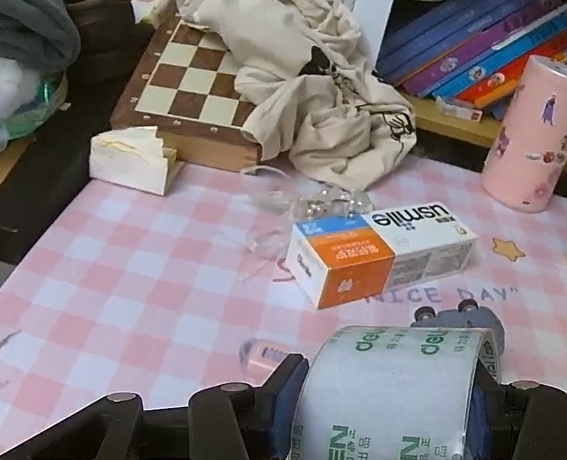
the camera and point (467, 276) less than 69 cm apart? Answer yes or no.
Yes.
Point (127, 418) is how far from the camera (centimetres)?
8.9 cm.
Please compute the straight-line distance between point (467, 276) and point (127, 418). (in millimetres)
380 mm.
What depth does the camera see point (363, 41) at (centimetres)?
53.5 cm.
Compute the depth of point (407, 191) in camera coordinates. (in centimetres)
52.4 cm.
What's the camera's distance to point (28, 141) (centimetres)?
43.0 cm.
